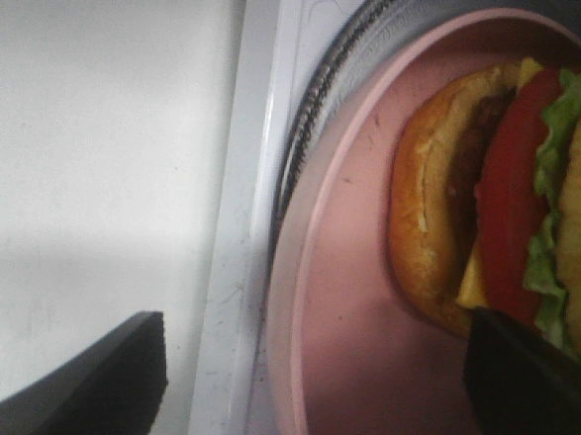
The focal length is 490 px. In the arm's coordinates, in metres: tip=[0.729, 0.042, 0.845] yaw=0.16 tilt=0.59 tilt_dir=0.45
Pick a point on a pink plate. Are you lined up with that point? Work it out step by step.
Pink plate: pixel (346, 327)
Where the gripper would land: (278, 319)
Offset right in the picture: about 0.036 m
Offset up in the picture: about -0.017 m
Picture right, in the arm's axes = (cos(yaw), sin(yaw)) = (cos(0.16), sin(0.16)) = (0.987, 0.159)
Picture up, in the arm's axes = (-sin(yaw), cos(yaw)) = (-0.159, 0.987)
Move = offset right * picture right + offset up * picture up = 0.036 * (0.987, 0.159) + (-0.017) * (-0.159, 0.987) = (0.038, -0.011) m
New position = tip + move = (0.729, 0.042) + (0.038, -0.011) = (0.767, 0.031) m
Distance to move = sqrt(0.038^2 + (-0.011)^2) = 0.040 m
Lined up (within 0.02 m)? 0.040 >= 0.02, so no
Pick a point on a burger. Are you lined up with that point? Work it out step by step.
Burger: pixel (515, 198)
Where the gripper would land: (278, 319)
Offset right in the picture: about 0.053 m
Offset up in the picture: about 0.034 m
Picture right, in the arm's axes = (cos(yaw), sin(yaw)) = (cos(0.16), sin(0.16)) = (0.987, 0.159)
Picture up, in the arm's axes = (-sin(yaw), cos(yaw)) = (-0.159, 0.987)
Move = offset right * picture right + offset up * picture up = 0.053 * (0.987, 0.159) + 0.034 * (-0.159, 0.987) = (0.047, 0.042) m
New position = tip + move = (0.729, 0.042) + (0.047, 0.042) = (0.776, 0.084) m
Distance to move = sqrt(0.047^2 + 0.042^2) = 0.063 m
Lined up (within 0.02 m)? 0.063 >= 0.02, so no
